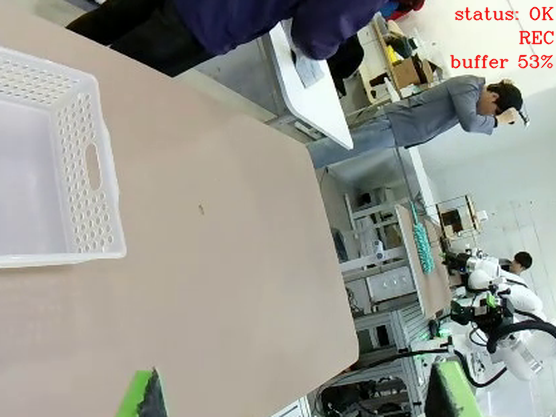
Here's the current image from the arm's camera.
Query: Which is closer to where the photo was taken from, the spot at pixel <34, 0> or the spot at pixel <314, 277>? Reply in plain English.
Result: I'd say the spot at pixel <314, 277>.
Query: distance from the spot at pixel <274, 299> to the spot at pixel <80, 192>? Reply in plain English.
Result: Best guess: 452 millimetres.
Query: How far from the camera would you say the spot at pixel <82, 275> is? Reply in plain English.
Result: The depth is 500 millimetres.
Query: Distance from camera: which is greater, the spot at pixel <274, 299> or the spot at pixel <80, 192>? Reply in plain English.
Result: The more distant is the spot at pixel <274, 299>.
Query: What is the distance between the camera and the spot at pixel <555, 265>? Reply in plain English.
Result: 4495 millimetres, roughly.
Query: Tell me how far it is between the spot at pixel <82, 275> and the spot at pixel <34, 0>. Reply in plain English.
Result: Around 1636 millimetres, point to point.
